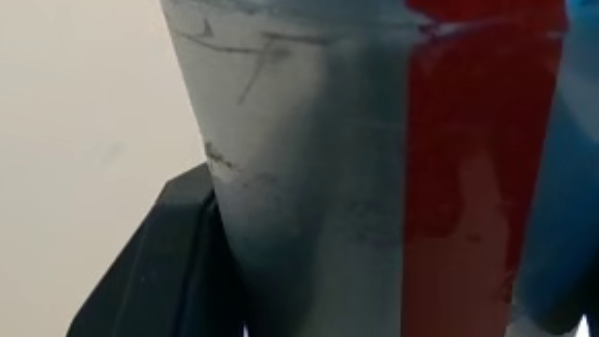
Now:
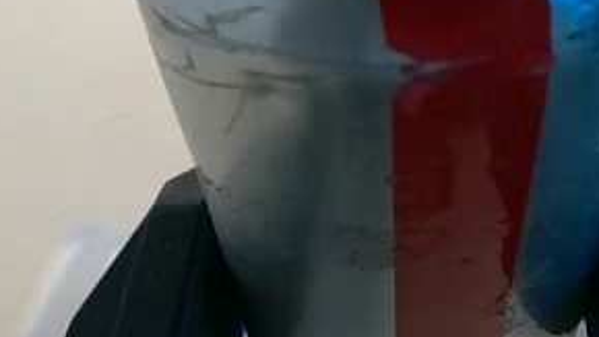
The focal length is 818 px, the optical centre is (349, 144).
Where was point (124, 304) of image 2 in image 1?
on the gripper
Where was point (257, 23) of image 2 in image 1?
moved
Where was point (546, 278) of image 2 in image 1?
on the gripper
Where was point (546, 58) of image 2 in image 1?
on the gripper
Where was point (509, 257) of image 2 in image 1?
on the gripper
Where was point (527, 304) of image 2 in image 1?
on the gripper
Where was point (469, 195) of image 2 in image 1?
on the gripper
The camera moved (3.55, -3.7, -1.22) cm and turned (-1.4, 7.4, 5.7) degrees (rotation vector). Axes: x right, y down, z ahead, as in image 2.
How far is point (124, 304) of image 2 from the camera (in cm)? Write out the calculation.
Match in image 1: it moves with the camera, so can't triangulate
Depth ≈ 8.7 cm
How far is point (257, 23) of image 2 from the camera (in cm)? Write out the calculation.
Match in image 1: it moved, so can't triangulate
Depth ≈ 6.4 cm
